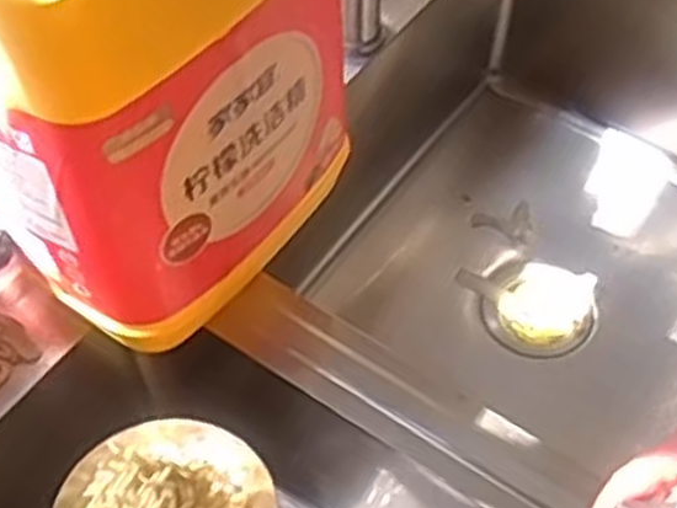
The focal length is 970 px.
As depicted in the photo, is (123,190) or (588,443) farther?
(588,443)

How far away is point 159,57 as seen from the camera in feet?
1.617

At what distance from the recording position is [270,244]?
2.327 feet

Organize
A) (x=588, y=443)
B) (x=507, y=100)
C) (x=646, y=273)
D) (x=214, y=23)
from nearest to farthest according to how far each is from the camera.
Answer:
(x=214, y=23)
(x=588, y=443)
(x=646, y=273)
(x=507, y=100)

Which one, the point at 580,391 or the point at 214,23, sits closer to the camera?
the point at 214,23

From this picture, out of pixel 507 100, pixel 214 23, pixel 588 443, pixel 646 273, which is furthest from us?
pixel 507 100

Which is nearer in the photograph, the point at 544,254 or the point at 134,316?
the point at 134,316

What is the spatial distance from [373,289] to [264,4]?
434 millimetres

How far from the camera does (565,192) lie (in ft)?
3.322

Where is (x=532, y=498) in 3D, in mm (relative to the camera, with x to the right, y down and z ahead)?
(122, 155, 602)

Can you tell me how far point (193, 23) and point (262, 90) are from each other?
3.04 inches

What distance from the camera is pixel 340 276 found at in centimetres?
92.9

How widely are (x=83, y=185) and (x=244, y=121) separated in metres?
0.103

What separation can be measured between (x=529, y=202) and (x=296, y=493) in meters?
0.395

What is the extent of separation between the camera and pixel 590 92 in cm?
113.5

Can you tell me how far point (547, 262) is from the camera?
96.7 cm

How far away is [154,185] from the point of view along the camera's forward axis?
0.542 meters

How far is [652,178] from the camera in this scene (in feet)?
3.287

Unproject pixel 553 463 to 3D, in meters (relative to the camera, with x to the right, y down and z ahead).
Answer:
(0.138, 0.134, 0.612)

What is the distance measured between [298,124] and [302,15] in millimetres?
74

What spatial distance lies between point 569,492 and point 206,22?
1.165 ft

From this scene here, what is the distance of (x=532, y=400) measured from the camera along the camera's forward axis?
0.883m

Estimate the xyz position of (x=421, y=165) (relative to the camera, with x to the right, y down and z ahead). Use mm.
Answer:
(87, -92, 1016)
